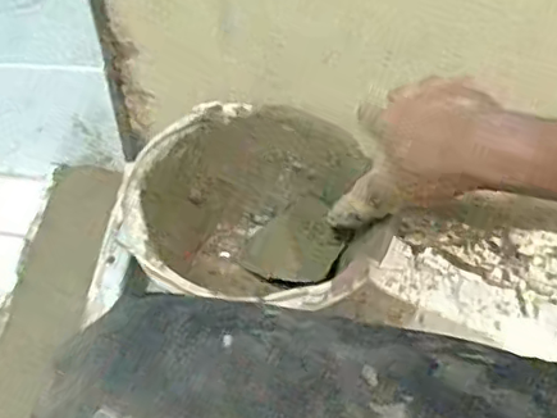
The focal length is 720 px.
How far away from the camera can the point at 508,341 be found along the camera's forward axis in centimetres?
81.1

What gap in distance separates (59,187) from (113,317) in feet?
1.661

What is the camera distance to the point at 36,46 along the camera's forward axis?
2.366 ft

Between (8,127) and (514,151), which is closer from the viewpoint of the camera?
(514,151)

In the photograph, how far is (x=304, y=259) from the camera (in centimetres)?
84.1

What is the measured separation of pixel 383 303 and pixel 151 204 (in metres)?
0.291

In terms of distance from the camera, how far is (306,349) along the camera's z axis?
30.1cm

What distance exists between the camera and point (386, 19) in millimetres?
675

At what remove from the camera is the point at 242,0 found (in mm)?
677

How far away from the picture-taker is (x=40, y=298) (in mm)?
749

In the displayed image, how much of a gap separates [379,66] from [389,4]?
0.068 m

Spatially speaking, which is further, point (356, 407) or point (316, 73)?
point (316, 73)

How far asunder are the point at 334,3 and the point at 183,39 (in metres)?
0.155

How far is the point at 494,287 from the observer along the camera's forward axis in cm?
84.3

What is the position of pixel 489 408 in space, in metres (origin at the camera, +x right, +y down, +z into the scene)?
(0.091, 0.085, 0.309)

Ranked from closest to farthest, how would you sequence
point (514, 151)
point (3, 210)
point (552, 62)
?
point (514, 151), point (552, 62), point (3, 210)

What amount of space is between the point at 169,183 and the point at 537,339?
0.445m

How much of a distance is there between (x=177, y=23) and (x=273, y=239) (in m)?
0.273

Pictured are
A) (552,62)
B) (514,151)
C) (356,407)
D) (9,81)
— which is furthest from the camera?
(9,81)

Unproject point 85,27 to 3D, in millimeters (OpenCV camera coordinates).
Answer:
(-190, -178, 703)

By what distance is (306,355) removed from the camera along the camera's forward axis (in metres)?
0.299

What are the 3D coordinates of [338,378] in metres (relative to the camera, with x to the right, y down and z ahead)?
(0.025, 0.070, 0.295)

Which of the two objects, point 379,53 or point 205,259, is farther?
point 205,259
